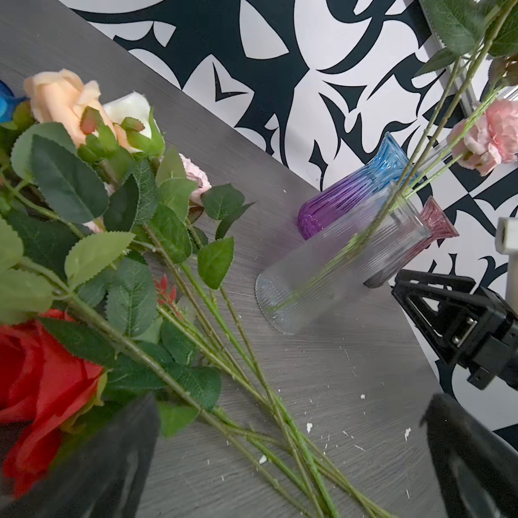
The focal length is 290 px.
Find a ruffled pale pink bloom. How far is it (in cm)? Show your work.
Location: (492, 143)
Edges: (476, 121), (516, 158)
Size in pixels = √((516 − 476)² + (158 − 121)²) = 54 px
Physical size ≈ 5.9 cm
Depth = focal length × physical size / size in pixels = 290 × 5.9 / 54 = 31.7 cm
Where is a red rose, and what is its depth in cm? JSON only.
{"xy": [34, 383], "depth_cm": 12.6}
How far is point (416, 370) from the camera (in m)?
0.618
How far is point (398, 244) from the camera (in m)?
0.306
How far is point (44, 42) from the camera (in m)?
0.325
